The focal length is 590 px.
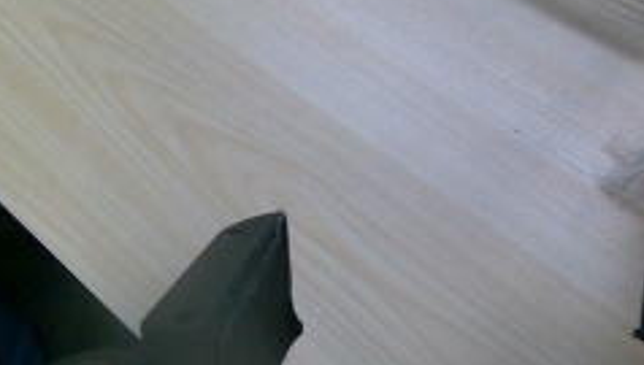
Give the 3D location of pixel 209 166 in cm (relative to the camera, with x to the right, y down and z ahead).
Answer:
(-4.1, -0.6, 23.2)

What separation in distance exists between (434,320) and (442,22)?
0.339ft

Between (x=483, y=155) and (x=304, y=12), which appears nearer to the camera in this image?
(x=483, y=155)

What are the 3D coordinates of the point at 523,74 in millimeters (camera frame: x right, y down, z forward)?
(68, -36, 191)

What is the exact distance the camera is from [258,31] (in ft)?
0.773

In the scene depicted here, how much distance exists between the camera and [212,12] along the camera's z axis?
0.246 m

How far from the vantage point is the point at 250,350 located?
82mm

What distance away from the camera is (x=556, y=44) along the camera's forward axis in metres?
0.189

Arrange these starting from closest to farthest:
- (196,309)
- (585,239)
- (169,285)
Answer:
(196,309) → (585,239) → (169,285)

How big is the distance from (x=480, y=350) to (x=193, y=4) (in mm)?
175

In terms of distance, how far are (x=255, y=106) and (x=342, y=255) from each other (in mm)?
67

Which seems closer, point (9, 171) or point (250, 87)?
point (250, 87)

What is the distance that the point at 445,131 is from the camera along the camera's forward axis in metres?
0.198

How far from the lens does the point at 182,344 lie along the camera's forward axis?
71 millimetres

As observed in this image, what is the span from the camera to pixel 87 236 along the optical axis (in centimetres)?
24.7

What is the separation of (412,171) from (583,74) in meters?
0.065

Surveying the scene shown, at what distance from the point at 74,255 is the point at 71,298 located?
7.9 centimetres

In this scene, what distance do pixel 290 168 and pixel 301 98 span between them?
27mm

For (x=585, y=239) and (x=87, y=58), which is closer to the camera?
(x=585, y=239)

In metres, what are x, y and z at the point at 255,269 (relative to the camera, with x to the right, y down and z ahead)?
(-0.009, 0.013, 0.088)

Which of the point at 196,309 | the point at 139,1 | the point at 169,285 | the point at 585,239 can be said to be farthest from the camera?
the point at 139,1

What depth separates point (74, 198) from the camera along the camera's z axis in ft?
0.833

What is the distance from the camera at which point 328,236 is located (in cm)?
20.8
